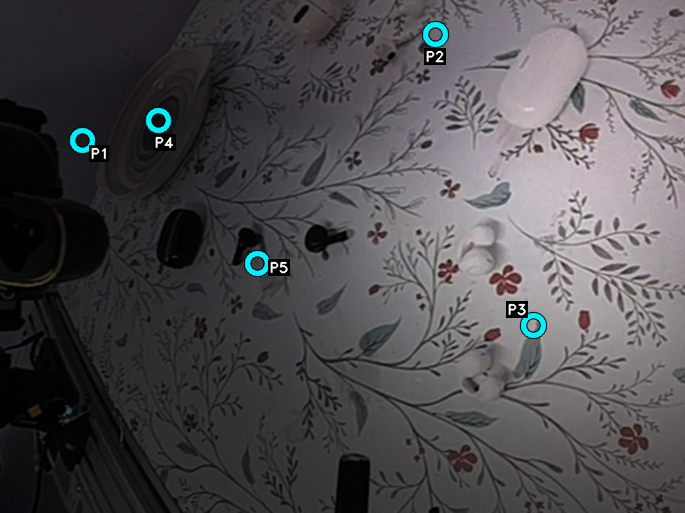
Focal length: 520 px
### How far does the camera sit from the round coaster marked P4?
557 millimeters

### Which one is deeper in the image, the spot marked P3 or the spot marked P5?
the spot marked P5

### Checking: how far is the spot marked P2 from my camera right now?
343 millimeters

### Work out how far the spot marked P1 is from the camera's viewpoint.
665 millimeters

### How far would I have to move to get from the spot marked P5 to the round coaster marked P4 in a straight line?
276 millimeters

